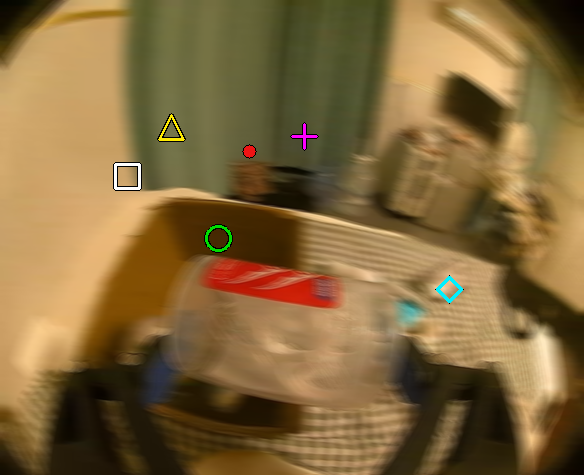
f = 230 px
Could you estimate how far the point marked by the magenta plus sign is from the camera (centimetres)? Somewhere near 174.1 centimetres.
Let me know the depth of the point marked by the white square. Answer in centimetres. Somewhere near 45.1 centimetres.
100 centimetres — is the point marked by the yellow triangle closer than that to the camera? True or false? True.
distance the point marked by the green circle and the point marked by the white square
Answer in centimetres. ~35.5 centimetres
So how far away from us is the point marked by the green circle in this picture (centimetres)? The depth is 34.8 centimetres.
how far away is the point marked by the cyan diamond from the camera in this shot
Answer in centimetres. The depth is 37.5 centimetres.
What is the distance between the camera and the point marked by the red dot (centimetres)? 149.1 centimetres or so.
